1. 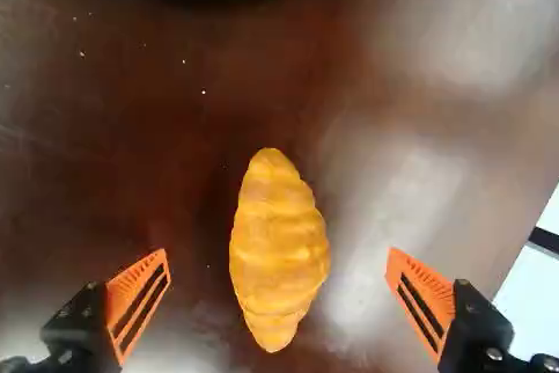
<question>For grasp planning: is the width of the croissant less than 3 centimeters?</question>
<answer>No.</answer>
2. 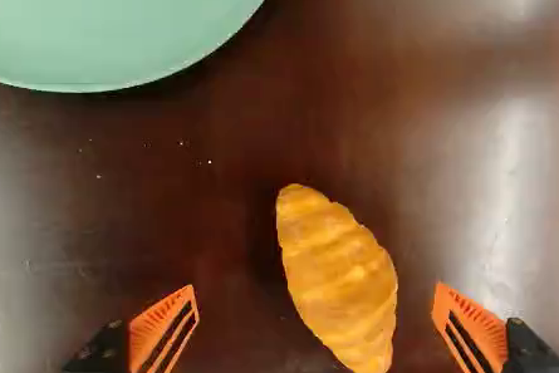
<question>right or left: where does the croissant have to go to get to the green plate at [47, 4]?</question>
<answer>Left.</answer>
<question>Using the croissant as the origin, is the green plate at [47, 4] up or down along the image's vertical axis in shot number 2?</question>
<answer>Up.</answer>
